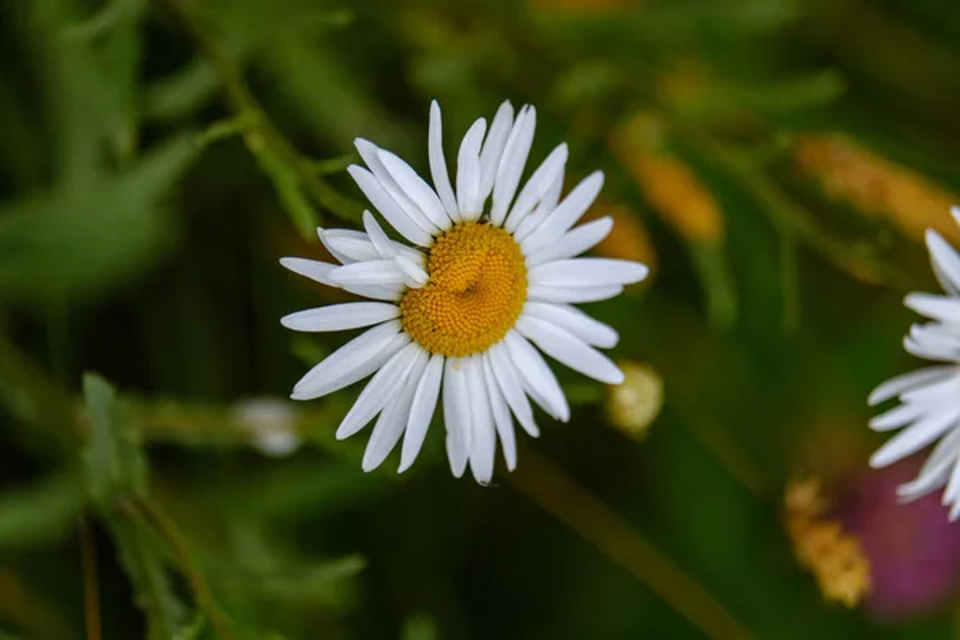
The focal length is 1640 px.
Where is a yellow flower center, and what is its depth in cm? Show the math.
Location: (468, 292)
Endpoints: (429, 351), (506, 232)
Size in the image = sqrt((506 - 429)^2 + (351 - 232)^2) = 142 px
True size ≈ 1.7 cm
Depth = focal length * true size / size in the image = 1640 * 1.7 / 142 = 19.6 cm
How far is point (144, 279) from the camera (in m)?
0.316
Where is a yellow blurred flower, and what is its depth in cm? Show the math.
Location: (824, 544)
Endpoints: (791, 482), (858, 602)
Size in the image = sqrt((858 - 791)^2 + (602 - 482)^2) = 137 px
True size ≈ 2.1 cm
Depth = focal length * true size / size in the image = 1640 * 2.1 / 137 = 25.1 cm
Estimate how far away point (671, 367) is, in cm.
33.2
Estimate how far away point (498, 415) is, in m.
0.201
